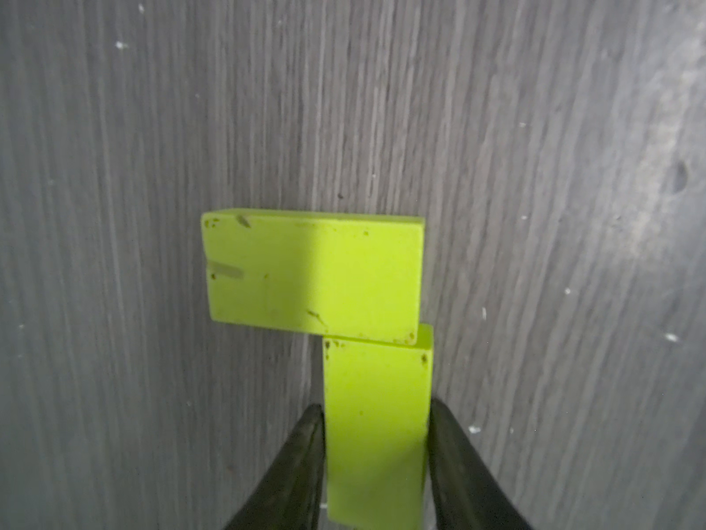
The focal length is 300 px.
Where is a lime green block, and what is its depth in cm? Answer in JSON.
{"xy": [375, 376], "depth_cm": 7.9}
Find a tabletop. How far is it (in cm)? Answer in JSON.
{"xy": [123, 229], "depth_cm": 10.4}
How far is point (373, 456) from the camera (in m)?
0.084
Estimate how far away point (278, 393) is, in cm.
10.5
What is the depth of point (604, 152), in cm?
7.0
